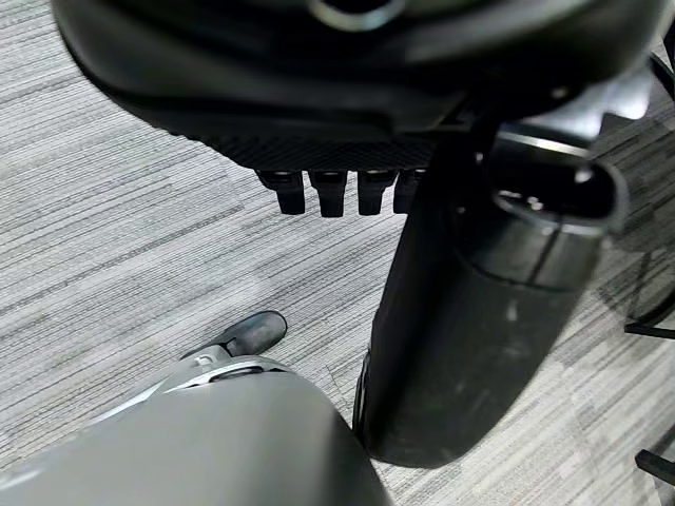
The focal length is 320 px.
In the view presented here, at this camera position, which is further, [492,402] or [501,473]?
[501,473]

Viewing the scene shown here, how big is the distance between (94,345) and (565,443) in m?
1.00

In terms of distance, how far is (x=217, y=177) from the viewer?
0.56m

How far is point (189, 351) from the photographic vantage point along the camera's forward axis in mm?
548

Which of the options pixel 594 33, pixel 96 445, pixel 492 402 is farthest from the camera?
pixel 96 445

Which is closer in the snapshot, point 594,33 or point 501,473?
point 594,33

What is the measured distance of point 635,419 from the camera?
82.5 cm

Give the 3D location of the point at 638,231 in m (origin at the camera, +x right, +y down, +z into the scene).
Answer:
(0.738, -0.090, 0.832)

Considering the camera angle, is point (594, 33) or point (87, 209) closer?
point (594, 33)

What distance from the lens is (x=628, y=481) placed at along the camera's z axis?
2.676 feet

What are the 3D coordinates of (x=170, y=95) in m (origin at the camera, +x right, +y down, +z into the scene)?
(-0.030, -0.027, 0.051)

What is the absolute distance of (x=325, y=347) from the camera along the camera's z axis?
0.61m

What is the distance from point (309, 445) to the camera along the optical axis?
0.10m

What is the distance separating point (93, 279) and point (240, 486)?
58.0cm

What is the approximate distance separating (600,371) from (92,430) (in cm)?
99.6

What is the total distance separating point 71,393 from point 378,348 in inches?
25.88

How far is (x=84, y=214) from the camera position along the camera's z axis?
51.0 centimetres

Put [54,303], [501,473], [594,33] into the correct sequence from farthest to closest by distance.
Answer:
1. [501,473]
2. [54,303]
3. [594,33]

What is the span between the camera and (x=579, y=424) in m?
0.77

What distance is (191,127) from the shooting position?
59 millimetres

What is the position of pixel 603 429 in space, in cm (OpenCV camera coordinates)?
(61.8, 40.8, 79.3)

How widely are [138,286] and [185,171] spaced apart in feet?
0.69

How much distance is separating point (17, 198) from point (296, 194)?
61.0 centimetres
